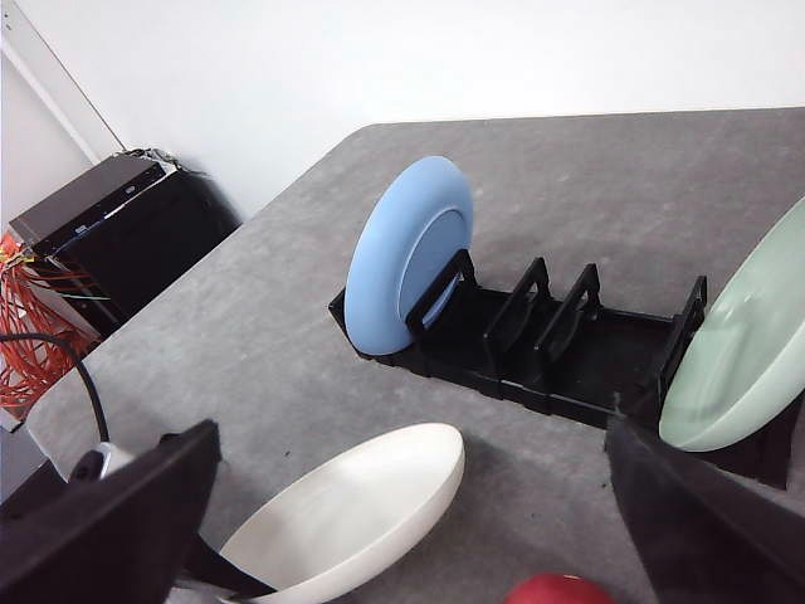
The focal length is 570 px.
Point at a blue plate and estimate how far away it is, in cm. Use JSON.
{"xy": [409, 256], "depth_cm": 48.0}
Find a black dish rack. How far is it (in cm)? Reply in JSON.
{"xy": [541, 359], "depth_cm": 44.8}
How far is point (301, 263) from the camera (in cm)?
82.7
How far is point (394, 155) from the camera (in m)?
0.979
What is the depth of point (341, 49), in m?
1.025
